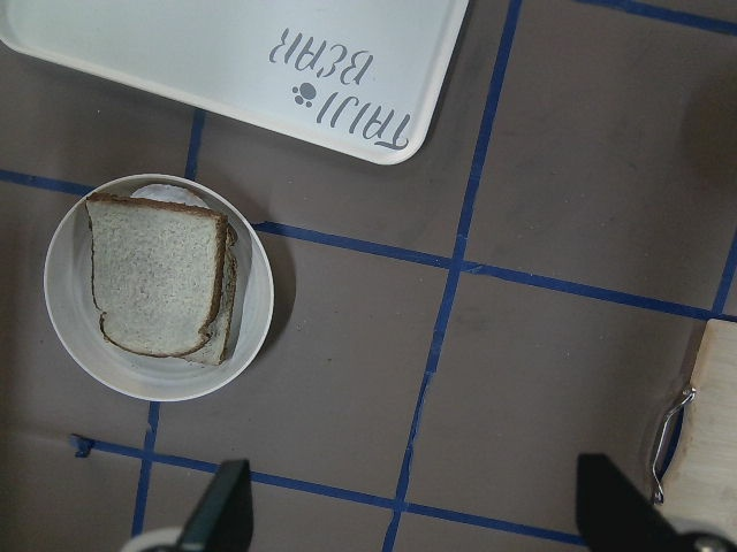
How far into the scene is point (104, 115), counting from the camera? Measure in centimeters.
Around 46.4 cm.
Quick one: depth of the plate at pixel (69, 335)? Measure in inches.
I'd say 18.6 in.
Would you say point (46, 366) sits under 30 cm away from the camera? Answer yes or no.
No.
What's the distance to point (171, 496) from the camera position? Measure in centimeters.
51.8 cm, roughly.
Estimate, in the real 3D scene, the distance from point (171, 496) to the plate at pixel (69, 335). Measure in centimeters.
I get 18.4 cm.
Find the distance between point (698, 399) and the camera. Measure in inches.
Roughly 18.9 in from the viewpoint.
